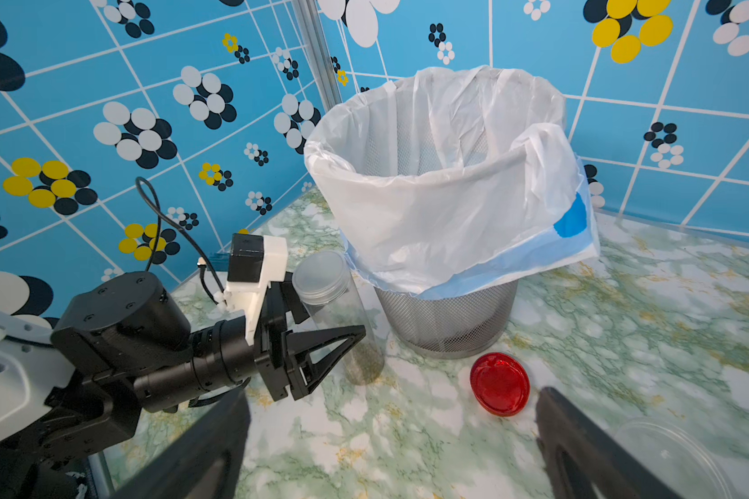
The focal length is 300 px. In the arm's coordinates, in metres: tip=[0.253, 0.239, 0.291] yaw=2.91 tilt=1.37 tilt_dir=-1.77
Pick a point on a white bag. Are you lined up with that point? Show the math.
White bag: at (405, 189)
Spot straight below the gripper: below the image
Error right in the image ≈ 0.011 m
Error up in the image ≈ 0.140 m
Image right, in the arm's axes = (cos(yaw), sin(yaw)) = (cos(2.91), sin(2.91)) = (-0.973, 0.230)
Image up, in the arm's axes = (-sin(yaw), cos(yaw)) = (-0.230, -0.973)
Move = error right × image right + error up × image up = 0.011 × (-0.973, 0.230) + 0.140 × (-0.230, -0.973) = (-0.043, -0.134) m
New position = tip + move = (0.253, 0.239) + (-0.043, -0.134) = (0.210, 0.105) m
Length of the move = √((-0.043)² + (-0.134)²) = 0.141 m
Lined up (within 0.02 m)? 0.141 ≥ 0.02, so no
